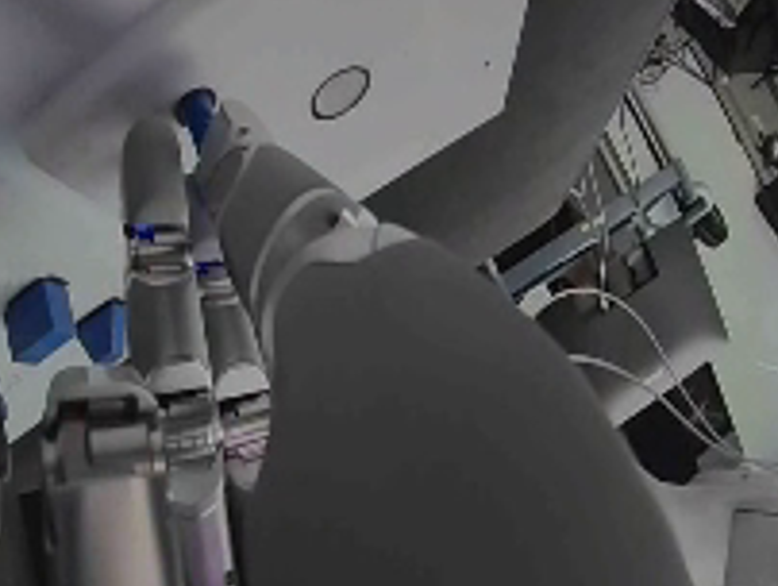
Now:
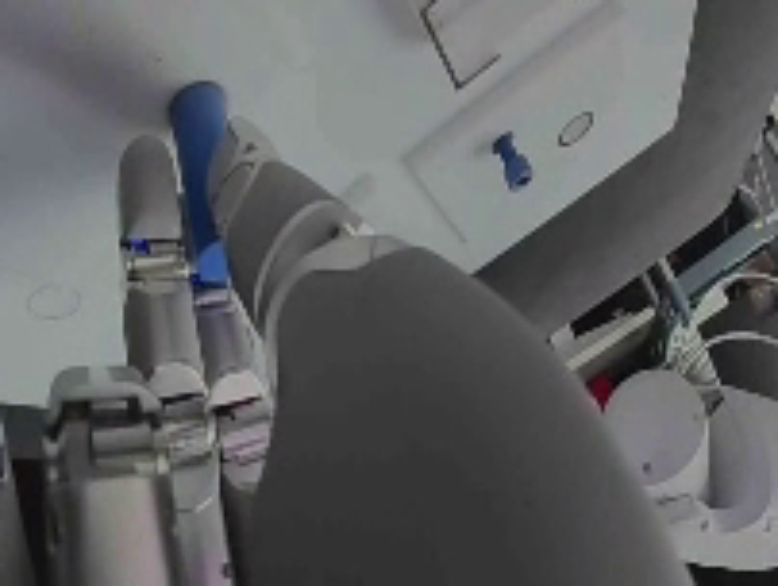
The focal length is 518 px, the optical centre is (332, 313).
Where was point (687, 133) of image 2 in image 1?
[520, 124]
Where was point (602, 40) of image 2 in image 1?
out of view
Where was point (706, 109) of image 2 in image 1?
[546, 95]
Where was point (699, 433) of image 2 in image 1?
hidden
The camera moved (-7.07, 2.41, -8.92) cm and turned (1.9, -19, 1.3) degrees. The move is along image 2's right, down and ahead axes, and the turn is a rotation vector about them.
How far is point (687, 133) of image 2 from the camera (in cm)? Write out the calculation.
Match in image 1: (520, 124)
Lens distortion: too large to triangulate
Estimated depth ≈ 33.1 cm
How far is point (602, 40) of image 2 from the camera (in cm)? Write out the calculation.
Match in image 1: out of view, so can't triangulate
Estimated depth ≈ 20.1 cm
